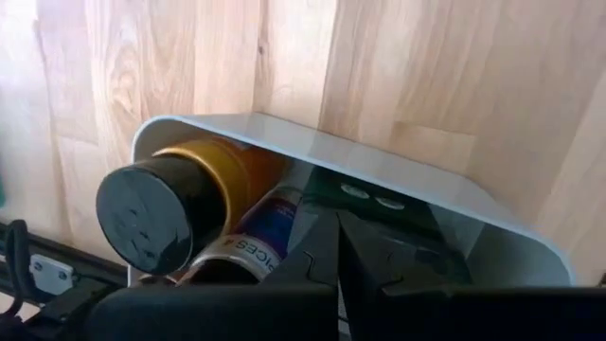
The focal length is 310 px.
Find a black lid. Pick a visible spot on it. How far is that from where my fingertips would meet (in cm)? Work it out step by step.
Where the fingertips would meet: at (333, 226), depth ≈ 11.0 cm
Black lid: at (161, 207), depth ≈ 10.8 cm
Ahead = object depth - fingertip depth = 10.8 - 11.0 = -0.2 cm
Right of the fingertips ≈ -6.1 cm
Down from the fingertips ≈ -0.7 cm
Total distance = √(ahead² + right² + down²) = √((-0.2)² + (-6.1)² + (-0.7)²) = 6.1 cm
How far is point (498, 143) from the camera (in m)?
0.173
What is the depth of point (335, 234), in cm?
8.3
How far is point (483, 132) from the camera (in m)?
0.173
